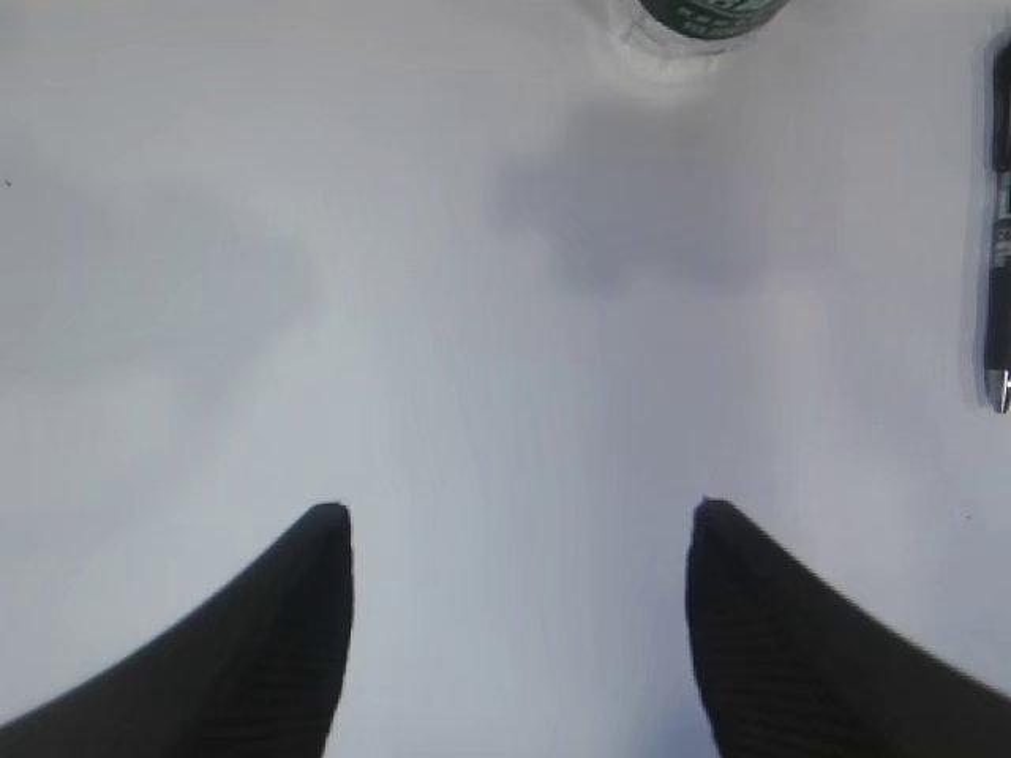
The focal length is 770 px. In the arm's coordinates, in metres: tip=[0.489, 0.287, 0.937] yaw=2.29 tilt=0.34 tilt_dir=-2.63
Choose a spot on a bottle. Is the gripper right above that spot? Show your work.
Bottle: pixel (672, 40)
Spot straight below the gripper: (482, 430)
Error right in the image: about 0.059 m
Error up in the image: about 0.127 m
Image right, in the arm's axes = (cos(yaw), sin(yaw)) = (cos(2.29), sin(2.29)) = (-0.659, 0.752)
Image up, in the arm's axes = (-sin(yaw), cos(yaw)) = (-0.752, -0.659)
Move = error right * image right + error up * image up = 0.059 * (-0.659, 0.752) + 0.127 * (-0.752, -0.659) = (-0.134, -0.039) m
Target = tip + move = (0.489, 0.287) + (-0.134, -0.039) = (0.355, 0.248) m
Distance to move = sqrt((-0.134)^2 + (-0.039)^2) = 0.140 m
Lined up (within 0.02 m)? 0.140 >= 0.02, so no
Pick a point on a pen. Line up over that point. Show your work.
Pen: pixel (999, 315)
Spot straight below the gripper: (482, 430)
Error right in the image: about 0.182 m
Error up in the image: about 0.041 m
Image right, in the arm's axes = (cos(yaw), sin(yaw)) = (cos(2.29), sin(2.29)) = (-0.659, 0.752)
Image up, in the arm's axes = (-sin(yaw), cos(yaw)) = (-0.752, -0.659)
Move = error right * image right + error up * image up = 0.182 * (-0.659, 0.752) + 0.041 * (-0.752, -0.659) = (-0.151, 0.110) m
Target = tip + move = (0.489, 0.287) + (-0.151, 0.110) = (0.338, 0.397) m
Distance to move = sqrt((-0.151)^2 + 0.110^2) = 0.187 m
Lined up before the move (within 0.02 m)? 0.187 >= 0.02, so no
